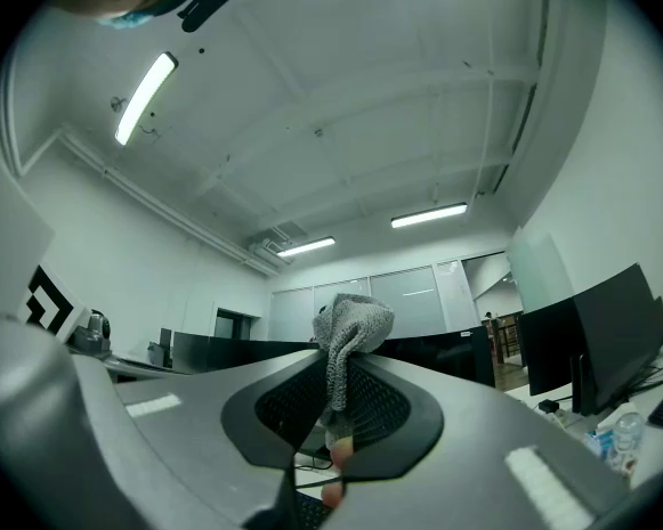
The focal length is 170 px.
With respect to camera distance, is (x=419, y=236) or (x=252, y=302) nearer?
(x=419, y=236)

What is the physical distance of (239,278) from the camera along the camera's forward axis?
11.535 ft

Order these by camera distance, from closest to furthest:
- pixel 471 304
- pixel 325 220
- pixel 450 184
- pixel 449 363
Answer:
pixel 449 363
pixel 471 304
pixel 450 184
pixel 325 220

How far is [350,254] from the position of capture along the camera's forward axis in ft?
11.462

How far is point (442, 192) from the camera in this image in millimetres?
2810

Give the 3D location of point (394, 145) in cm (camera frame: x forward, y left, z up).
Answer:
(209.4, -88.5, 172.8)

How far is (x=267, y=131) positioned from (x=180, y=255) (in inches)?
95.41

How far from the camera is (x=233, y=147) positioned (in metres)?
1.924

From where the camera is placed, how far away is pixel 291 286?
12.615ft

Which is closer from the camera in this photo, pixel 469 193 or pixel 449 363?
pixel 449 363

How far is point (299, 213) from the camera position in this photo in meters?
3.106

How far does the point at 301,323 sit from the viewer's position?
133.40 inches

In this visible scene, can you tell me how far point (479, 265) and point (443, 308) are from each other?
40.57 inches

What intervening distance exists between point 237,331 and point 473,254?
16.282ft

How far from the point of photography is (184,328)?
224.5 centimetres

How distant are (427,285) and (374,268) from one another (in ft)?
3.259

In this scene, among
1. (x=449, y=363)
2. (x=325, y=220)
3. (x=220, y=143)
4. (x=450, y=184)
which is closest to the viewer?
(x=449, y=363)

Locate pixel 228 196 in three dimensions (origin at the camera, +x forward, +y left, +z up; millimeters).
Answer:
(2732, 1843, 1224)

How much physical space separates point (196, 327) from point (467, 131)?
5.248 metres

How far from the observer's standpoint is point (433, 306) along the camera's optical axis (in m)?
2.486

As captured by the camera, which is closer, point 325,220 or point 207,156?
point 207,156

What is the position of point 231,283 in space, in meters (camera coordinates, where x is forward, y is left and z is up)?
(3.314, 2.095, -0.375)

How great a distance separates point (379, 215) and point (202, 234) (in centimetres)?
339.7
